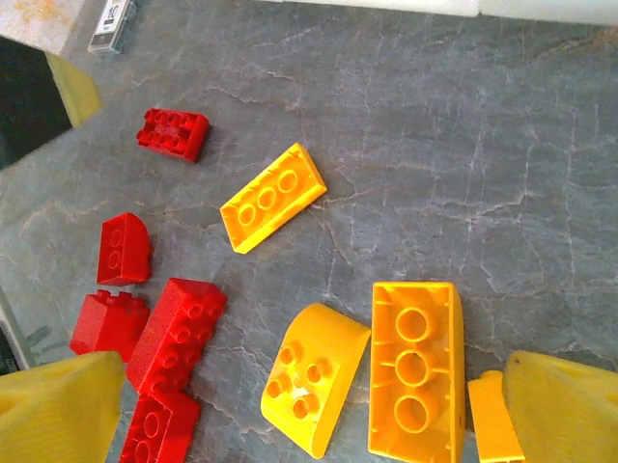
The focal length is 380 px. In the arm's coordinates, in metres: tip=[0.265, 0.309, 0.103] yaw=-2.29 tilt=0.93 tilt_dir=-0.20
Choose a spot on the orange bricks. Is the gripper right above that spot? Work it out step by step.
Orange bricks: at (415, 371)
Going straight down, the gripper lands at: (404, 363)
Error right in the image: about 0.003 m
Error up in the image: about -0.003 m
Image right, in the arm's axes = (cos(yaw), sin(yaw)) = (cos(-2.29), sin(-2.29)) = (-0.659, -0.752)
Image up, in the arm's axes = (-sin(yaw), cos(yaw)) = (0.752, -0.659)
Move = error right * image right + error up * image up = 0.003 * (-0.659, -0.752) + (-0.003) * (0.752, -0.659) = (-0.004, 0.000) m
New position = tip + move = (0.265, 0.309) + (-0.004, 0.000) = (0.261, 0.309) m
Length of the move = sqrt((-0.004)^2 + 0.000^2) = 0.004 m
Lined up (within 0.02 m)? 0.004 < 0.02, so yes
